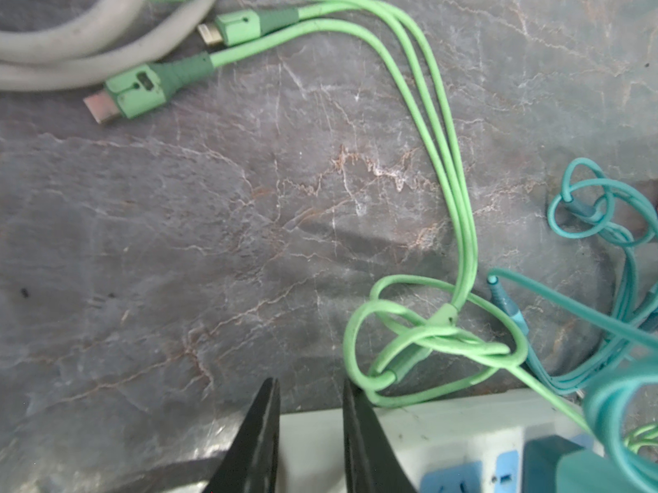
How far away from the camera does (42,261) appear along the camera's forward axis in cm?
7.4

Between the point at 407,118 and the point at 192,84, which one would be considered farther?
the point at 407,118

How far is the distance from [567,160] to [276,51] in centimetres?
20.8

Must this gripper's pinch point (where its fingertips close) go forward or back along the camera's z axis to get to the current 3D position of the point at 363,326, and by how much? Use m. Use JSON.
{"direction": "forward", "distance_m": 0.030}

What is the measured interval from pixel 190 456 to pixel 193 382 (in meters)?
0.023

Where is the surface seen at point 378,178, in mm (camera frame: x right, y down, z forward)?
(23, -29, 128)

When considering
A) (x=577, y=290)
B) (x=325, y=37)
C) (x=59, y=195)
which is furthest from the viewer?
(x=577, y=290)

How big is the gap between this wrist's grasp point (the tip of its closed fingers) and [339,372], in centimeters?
2.7

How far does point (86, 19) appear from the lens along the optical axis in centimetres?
6.3

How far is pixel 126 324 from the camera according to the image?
84 millimetres

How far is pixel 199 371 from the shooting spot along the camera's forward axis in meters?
0.095

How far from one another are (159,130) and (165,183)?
0.017 m

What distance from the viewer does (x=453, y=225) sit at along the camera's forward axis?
0.492ft

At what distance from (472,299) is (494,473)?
0.070 m

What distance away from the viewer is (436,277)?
146 millimetres

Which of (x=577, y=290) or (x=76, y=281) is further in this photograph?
(x=577, y=290)

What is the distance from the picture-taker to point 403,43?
0.427 ft

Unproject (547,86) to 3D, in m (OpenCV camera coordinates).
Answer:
(0.143, -0.099, 0.189)

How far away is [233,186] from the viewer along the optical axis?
0.323 feet

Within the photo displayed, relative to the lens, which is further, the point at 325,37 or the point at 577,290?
the point at 577,290

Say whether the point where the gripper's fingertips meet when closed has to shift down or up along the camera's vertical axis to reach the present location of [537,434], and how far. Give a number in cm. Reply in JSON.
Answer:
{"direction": "down", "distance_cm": 2.9}

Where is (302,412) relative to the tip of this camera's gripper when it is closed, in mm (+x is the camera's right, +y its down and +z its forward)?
(-4, 14, 17)

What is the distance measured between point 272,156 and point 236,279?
0.046 m

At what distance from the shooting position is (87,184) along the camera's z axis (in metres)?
0.079

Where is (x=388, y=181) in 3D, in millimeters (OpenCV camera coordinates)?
(27, -29, 131)

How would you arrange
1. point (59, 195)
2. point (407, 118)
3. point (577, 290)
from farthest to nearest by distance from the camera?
point (577, 290) > point (407, 118) > point (59, 195)

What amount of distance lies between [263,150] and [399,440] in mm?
112
